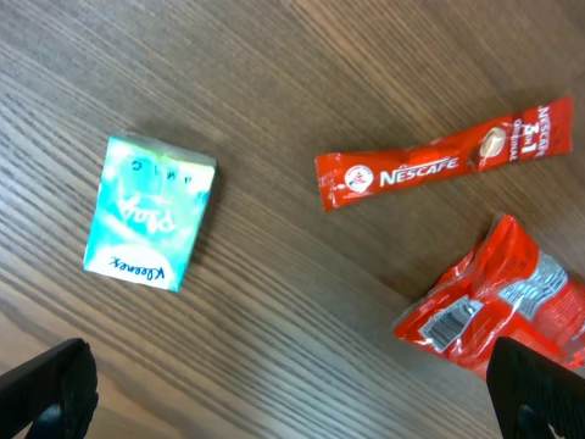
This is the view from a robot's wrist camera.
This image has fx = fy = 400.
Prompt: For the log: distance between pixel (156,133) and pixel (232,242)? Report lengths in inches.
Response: 2.9 inches

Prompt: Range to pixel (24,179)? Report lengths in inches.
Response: 8.2 inches

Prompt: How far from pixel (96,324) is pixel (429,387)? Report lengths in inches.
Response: 9.5 inches

